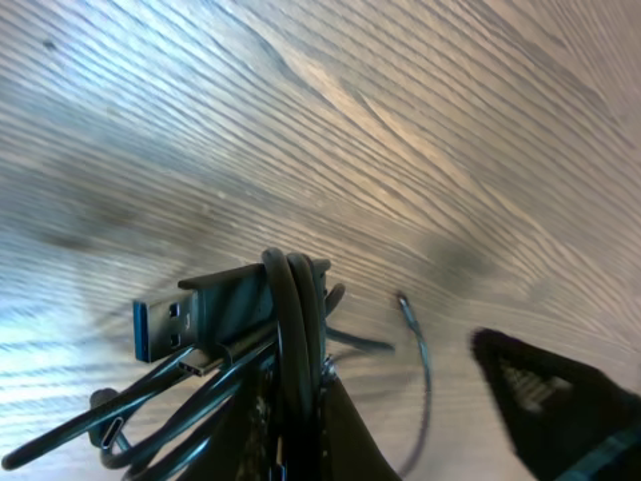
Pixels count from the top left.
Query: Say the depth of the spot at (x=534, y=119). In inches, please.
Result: 14 in
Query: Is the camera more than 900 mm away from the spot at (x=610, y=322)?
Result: no
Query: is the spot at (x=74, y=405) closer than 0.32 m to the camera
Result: yes
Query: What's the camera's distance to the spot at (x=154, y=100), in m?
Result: 0.19 m
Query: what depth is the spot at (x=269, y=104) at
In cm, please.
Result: 22 cm
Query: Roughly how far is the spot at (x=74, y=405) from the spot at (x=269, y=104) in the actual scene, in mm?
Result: 189 mm
